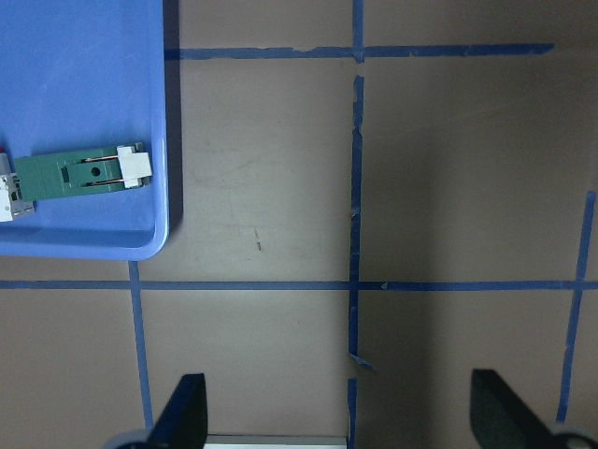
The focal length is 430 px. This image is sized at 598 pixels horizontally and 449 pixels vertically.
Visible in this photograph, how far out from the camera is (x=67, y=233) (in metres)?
0.46

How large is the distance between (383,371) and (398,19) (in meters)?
0.37

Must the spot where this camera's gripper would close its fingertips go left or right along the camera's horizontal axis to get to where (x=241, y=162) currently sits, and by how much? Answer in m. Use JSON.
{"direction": "left", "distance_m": 0.075}

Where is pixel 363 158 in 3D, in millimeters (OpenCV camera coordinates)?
(61, -66, 440)

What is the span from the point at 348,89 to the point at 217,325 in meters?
0.29

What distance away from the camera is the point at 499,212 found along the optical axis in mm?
448

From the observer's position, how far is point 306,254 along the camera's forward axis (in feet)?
1.52

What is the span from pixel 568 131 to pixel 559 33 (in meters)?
0.09

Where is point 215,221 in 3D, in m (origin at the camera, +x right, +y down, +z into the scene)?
(-0.093, -0.003, 0.459)

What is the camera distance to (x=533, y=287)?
46.5cm

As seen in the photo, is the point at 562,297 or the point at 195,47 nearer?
the point at 195,47

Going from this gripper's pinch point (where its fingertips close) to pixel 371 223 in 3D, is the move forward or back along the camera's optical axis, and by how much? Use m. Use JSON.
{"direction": "forward", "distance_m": 0.294}

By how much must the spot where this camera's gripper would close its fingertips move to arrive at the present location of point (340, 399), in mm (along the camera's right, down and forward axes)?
(32, 146, 342)

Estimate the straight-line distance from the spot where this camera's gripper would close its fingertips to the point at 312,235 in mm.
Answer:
302

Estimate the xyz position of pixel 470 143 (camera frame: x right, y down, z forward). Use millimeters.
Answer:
(168, -80, 433)

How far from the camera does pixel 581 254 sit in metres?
0.46

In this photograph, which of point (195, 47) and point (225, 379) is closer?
point (195, 47)

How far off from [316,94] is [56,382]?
445 millimetres

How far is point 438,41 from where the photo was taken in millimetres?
413

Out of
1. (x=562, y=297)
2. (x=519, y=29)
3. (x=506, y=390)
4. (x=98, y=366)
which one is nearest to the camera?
(x=506, y=390)

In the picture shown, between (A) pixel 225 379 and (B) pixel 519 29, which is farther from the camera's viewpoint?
(A) pixel 225 379

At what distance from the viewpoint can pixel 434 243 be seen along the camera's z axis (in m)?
0.46

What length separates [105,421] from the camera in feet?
1.70

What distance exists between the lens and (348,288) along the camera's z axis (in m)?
0.47

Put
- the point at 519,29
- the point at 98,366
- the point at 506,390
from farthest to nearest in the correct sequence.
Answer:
1. the point at 98,366
2. the point at 519,29
3. the point at 506,390

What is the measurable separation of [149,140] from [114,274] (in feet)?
0.50

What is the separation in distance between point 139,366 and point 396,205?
1.130ft
